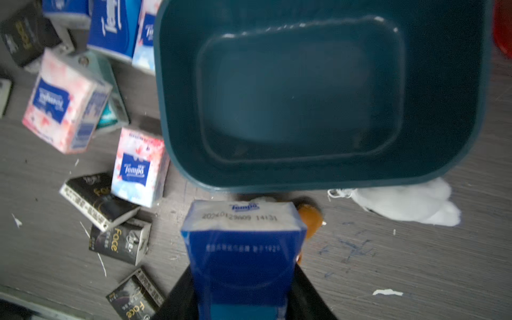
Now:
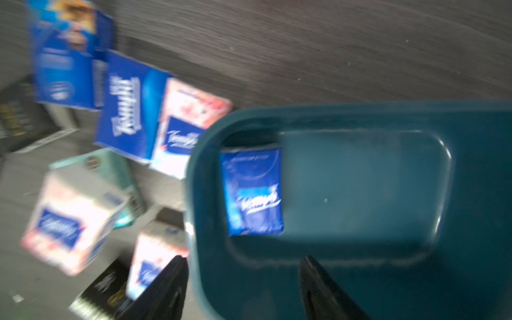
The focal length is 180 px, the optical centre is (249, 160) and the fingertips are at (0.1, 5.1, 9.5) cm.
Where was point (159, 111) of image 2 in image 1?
[139, 13]
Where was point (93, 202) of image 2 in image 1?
[79, 74]
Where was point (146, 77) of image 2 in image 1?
out of view
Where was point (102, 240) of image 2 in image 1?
[88, 126]
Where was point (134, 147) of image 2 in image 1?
[118, 45]
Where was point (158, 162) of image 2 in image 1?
[138, 57]
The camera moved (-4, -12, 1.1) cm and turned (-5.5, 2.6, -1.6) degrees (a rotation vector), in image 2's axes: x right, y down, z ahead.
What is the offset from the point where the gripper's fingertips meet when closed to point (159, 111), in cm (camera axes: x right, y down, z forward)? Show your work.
Match in image 1: (139, 13)
Lens distortion: small
Corrected for the turn = (139, 13) rotated by (5.5, -2.6, 1.6) degrees = (121, -27)
Disparity in y = -27 - 111 = -138 px
Pixels from centre = -27 - 160 = -187 px
Depth = (focal length * move down - pixels from centre * move ahead) / disparity = (180 * (-12) - (-187) * 1.1) / (-138) = (-2160 - (-205.7)) / (-138) = -1954.3 / (-138) = 14.2 cm
Right of the camera ~ -7.0 cm
Down from the camera ~ -3.6 cm
Offset = (right, down, depth) - fingertips = (-7.0, -3.6, 14.2) - (0.1, 5.1, 9.5) = (-7.1, -8.7, 4.7) cm
Between the fingers? no
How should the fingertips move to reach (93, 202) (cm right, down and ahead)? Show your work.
Match in image 1: (79, 74)
Lens distortion: small
Corrected for the turn = (79, 74) rotated by (5.5, -2.6, 1.6) degrees = (56, 41)
Disparity in y = 41 - 202 = -161 px
Pixels from centre = 41 - 160 = -119 px
Depth = (focal length * move down - pixels from centre * move ahead) / disparity = (180 * (-12) - (-119) * 1.1) / (-161) = (-2160 - (-130.9)) / (-161) = -2029.1 / (-161) = 12.6 cm
Right of the camera ~ -10.9 cm
Down from the camera ~ 2.7 cm
Offset = (right, down, depth) - fingertips = (-10.9, 2.7, 12.6) - (0.1, 5.1, 9.5) = (-11.0, -2.4, 3.1) cm
Between the fingers? no
